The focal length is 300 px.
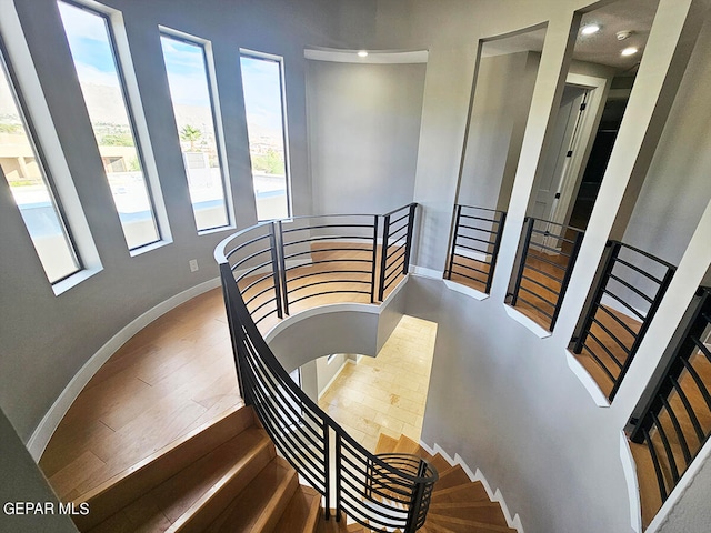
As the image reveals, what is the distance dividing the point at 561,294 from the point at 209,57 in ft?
12.1

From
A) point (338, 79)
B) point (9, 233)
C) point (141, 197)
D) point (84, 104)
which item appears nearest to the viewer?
point (9, 233)

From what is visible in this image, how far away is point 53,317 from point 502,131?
4.45 metres

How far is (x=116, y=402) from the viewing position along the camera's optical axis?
6.10 ft

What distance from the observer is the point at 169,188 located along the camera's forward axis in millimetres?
2693

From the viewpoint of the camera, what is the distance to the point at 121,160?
238 cm

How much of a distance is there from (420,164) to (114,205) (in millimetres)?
2847

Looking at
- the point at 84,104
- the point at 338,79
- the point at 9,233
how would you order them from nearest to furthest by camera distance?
the point at 9,233 < the point at 84,104 < the point at 338,79

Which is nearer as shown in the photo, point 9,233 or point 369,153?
point 9,233

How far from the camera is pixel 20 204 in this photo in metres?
1.76

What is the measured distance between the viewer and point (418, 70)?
384 cm

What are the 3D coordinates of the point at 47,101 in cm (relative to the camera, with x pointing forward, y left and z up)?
(181, 187, 100)

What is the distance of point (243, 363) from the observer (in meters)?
1.74

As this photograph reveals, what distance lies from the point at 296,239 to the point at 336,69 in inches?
90.6

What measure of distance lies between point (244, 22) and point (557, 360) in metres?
4.03

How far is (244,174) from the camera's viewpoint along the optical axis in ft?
10.6

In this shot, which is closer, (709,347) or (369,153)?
(709,347)

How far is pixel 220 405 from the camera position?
6.04 feet

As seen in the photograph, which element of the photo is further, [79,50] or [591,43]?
[591,43]

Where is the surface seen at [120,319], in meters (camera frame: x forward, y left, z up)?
(2.42, 1.91, -0.43)

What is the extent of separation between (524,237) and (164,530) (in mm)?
3053

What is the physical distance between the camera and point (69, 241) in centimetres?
207

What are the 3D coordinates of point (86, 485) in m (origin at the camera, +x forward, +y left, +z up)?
(1.38, 1.25, -1.02)
